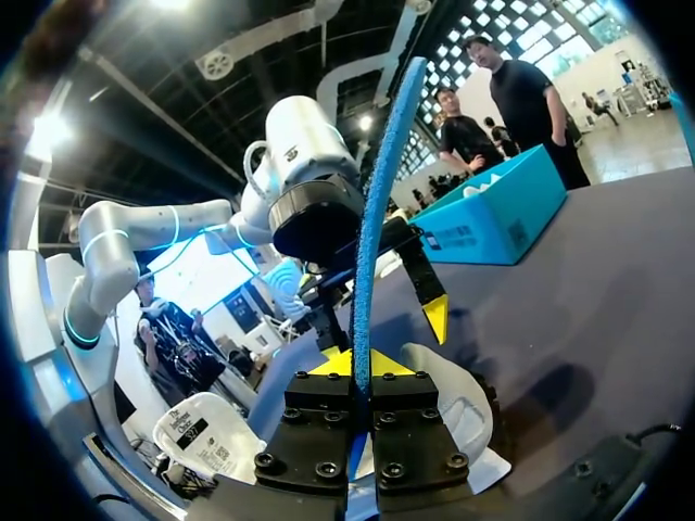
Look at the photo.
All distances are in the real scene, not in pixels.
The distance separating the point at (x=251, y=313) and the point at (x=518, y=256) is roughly 4.63 m.
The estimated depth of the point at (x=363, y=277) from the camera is 0.08 m.
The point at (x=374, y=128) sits 6.48 m from the camera.
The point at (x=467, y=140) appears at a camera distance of 1.49 m.
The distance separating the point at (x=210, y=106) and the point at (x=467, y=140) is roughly 4.75 m.
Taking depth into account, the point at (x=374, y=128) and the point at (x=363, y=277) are 7.84 m apart.
